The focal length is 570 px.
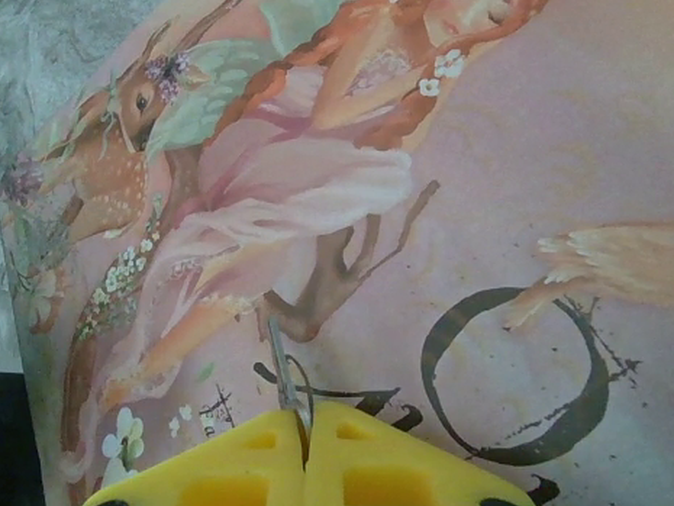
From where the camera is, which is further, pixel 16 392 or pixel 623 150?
pixel 16 392

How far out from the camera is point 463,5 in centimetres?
10.5

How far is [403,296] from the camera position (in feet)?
0.321

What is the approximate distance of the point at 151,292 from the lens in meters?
0.131

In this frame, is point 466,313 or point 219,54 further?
point 219,54

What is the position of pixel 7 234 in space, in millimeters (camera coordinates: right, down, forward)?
(-105, -6, 172)

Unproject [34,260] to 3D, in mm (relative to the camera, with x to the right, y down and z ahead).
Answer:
(-90, 2, 161)

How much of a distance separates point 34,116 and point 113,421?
291mm

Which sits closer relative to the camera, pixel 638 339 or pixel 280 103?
pixel 638 339

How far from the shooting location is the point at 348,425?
0.085 meters

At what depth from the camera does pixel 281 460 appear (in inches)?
2.91

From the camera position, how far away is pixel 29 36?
1.240 feet

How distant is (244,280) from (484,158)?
0.053 m

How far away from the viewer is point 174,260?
0.422ft

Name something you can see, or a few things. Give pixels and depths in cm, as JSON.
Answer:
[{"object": "thin key", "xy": [279, 368], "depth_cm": 10.8}]

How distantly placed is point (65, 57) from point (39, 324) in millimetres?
256

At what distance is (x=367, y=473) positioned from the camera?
7.4cm

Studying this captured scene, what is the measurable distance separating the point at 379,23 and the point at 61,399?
0.390 feet
